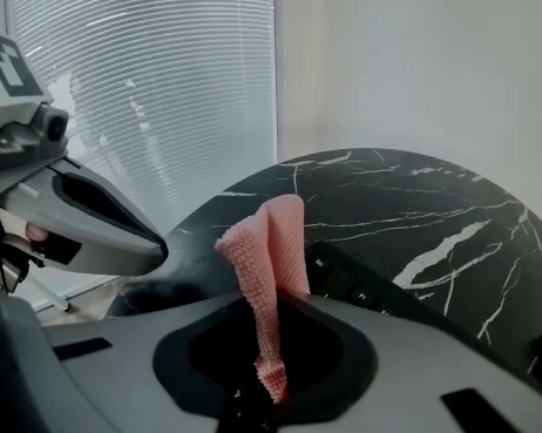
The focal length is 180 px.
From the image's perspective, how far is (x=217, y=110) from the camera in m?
0.699

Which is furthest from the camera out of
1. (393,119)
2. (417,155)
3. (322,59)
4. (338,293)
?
(322,59)

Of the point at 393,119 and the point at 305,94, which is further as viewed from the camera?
the point at 305,94

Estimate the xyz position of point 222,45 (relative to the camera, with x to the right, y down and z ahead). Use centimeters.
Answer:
(-20.6, -69.9, 52.8)

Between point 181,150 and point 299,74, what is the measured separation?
70.0cm

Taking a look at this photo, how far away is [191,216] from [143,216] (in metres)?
0.077

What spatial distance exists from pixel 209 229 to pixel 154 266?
0.278 feet

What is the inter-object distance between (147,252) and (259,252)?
0.242 ft

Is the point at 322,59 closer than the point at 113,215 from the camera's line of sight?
No

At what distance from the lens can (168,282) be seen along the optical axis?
145 millimetres

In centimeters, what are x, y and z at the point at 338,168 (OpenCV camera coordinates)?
(11.0, -7.8, 27.0)

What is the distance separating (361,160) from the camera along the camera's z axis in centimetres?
28.9

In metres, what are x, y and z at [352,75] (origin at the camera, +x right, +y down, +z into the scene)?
(0.387, -0.662, 0.644)

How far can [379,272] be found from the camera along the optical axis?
14.2 centimetres

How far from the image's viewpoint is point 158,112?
578mm

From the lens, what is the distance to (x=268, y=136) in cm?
90.3

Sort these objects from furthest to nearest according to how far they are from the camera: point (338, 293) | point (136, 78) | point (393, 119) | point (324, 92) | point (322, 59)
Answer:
point (324, 92)
point (322, 59)
point (393, 119)
point (136, 78)
point (338, 293)

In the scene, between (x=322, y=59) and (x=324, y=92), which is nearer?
(x=322, y=59)

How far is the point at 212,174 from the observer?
2.858 feet

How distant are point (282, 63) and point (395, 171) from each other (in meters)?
0.793

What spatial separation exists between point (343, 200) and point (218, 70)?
768 millimetres

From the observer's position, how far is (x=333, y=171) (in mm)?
263

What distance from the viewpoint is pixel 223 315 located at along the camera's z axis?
0.076 meters
